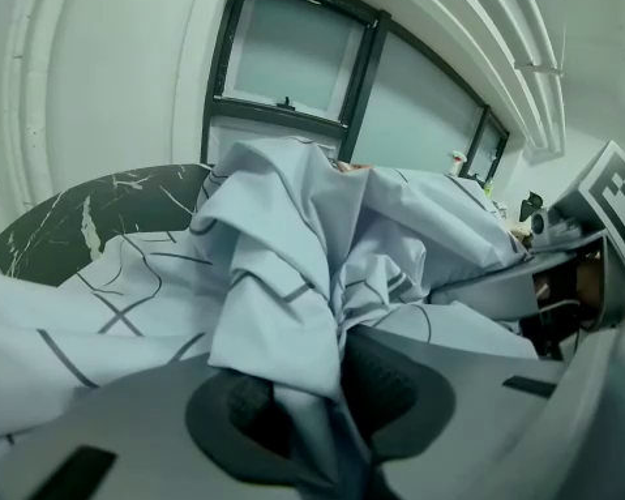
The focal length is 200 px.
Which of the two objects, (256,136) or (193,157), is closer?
(193,157)

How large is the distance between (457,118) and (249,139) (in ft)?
6.491

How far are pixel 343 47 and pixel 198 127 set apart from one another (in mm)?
1012

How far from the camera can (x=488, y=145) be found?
184.4cm

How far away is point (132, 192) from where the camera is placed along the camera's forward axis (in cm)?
27.5

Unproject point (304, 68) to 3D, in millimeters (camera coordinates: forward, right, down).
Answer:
(888, -51, -1071)

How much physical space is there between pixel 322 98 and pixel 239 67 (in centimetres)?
54.4

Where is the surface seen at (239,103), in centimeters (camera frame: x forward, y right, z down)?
(85.9, -40.1, -78.0)

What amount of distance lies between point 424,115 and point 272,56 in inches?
51.36

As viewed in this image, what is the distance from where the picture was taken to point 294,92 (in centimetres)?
96.6

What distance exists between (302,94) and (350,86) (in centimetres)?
33.2

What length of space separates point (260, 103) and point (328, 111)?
455 millimetres

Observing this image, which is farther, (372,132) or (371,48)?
(372,132)

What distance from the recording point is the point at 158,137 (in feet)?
2.028

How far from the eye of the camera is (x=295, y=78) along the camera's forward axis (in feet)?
3.006

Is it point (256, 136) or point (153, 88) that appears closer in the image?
point (153, 88)

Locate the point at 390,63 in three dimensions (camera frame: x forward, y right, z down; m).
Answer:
(0.964, 0.551, -1.287)

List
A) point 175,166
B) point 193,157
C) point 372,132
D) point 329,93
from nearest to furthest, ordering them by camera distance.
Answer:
point 175,166, point 193,157, point 329,93, point 372,132

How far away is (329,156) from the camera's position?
4.234 ft

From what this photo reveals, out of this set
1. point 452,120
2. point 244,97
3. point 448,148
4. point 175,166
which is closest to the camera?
point 175,166

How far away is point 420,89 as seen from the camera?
114.9 centimetres

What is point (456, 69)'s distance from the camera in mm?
1049

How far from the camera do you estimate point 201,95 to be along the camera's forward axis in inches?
26.26
